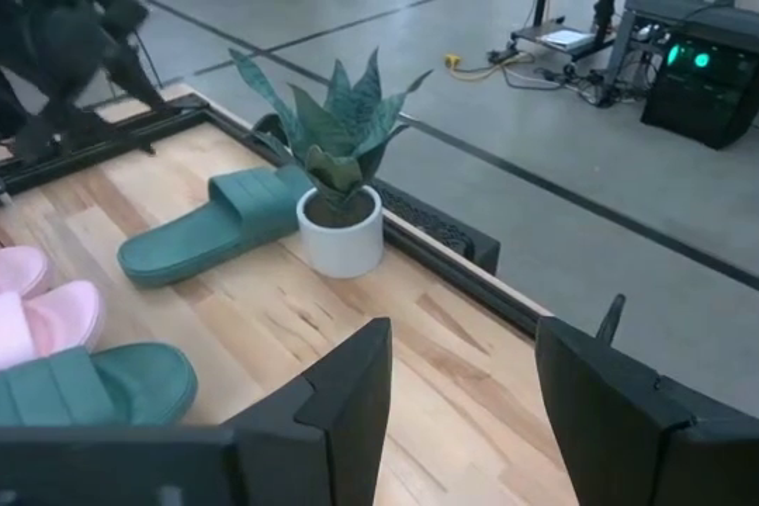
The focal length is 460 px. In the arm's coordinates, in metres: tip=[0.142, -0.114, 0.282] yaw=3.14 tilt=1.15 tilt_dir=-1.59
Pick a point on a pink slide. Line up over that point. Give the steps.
Pink slide: at (21, 329)
Where the gripper would land: below the image
Gap right in the image ~ -0.330 m
Gap up in the image ~ 0.153 m
Image right, in the arm's axes = (cos(yaw), sin(yaw)) = (cos(3.14), sin(3.14)) = (-1.000, 0.002)
Image up, in the arm's axes = (-sin(yaw), cos(yaw)) = (-0.002, -1.000)
Move = gap right * image right + gap up * image up = -0.330 * (-1.000, 0.002) + 0.153 * (-0.002, -1.000) = (0.330, -0.154) m
New position = tip + move = (0.142, -0.114) + (0.330, -0.154) = (0.472, -0.268) m
Length of the move = sqrt(0.330**2 + (-0.154)**2) = 0.364 m
Lined up to begin with (within 0.02 m)? 0.364 >= 0.02, so no
